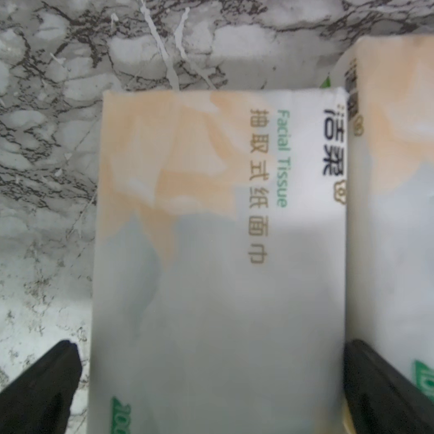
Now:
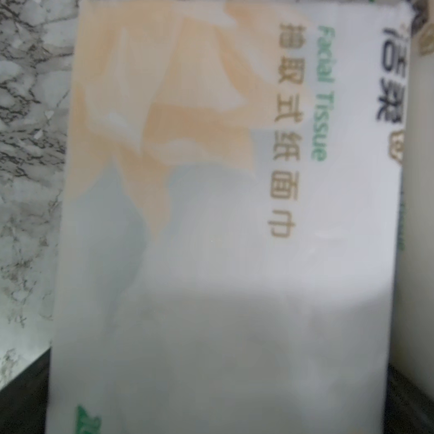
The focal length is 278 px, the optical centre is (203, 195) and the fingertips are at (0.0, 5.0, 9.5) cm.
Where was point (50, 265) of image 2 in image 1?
[66, 283]
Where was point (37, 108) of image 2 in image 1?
[58, 151]
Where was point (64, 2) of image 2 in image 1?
[82, 64]
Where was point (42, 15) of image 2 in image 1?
[64, 74]
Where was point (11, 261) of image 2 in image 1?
[33, 279]
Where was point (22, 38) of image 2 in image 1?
[47, 92]
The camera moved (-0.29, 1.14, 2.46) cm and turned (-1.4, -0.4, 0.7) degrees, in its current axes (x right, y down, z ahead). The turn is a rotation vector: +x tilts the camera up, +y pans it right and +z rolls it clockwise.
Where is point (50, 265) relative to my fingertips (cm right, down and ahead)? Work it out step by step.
Match in image 1: (66, 283)
Lens distortion: small
Corrected for the turn = (66, 283) rotated by (1.4, 0.4, -0.7) degrees = (70, 277)
Shift in x = 70 − 50 = 20 px
Pixels from centre = 70 − 203 = -133 px
Depth = (focal length × move right − pixels from centre × move ahead) ÷ shift = (278 × (-0.29) − (-133) × 2.46) ÷ 20 = (-80.62 − (-327.18)) ÷ 20 = 246.56 ÷ 20 = 12.3 cm
Right of the camera ≈ -6.8 cm
Down from the camera ≈ 2.9 cm
Offset = (right, down, depth) − fingertips = (-6.8, 2.9, 12.3) − (0.0, 5.0, 9.5) = (-6.8, -2.1, 2.8) cm
Between the fingers? no
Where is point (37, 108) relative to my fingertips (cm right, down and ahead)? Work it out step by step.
Match in image 1: (58, 151)
Lens distortion: small
Corrected for the turn = (58, 151) rotated by (1.4, 0.4, -0.7) degrees = (59, 146)
Shift in y = 146 − 108 = 38 px
Pixels from centre = 146 − 195 = -49 px
Depth = (focal length × move down − pixels from centre × move ahead) ÷ shift = (278 × 1.14 − (-49) × 2.46) ÷ 38 = (316.92 − (-120.54)) ÷ 38 = 437.46 ÷ 38 = 11.5 cm
Right of the camera ≈ -6.9 cm
Down from the camera ≈ -3.4 cm
Offset = (right, down, depth) − fingertips = (-6.9, -3.4, 11.5) − (0.0, 5.0, 9.5) = (-6.9, -8.4, 2.0) cm
Between the fingers? no
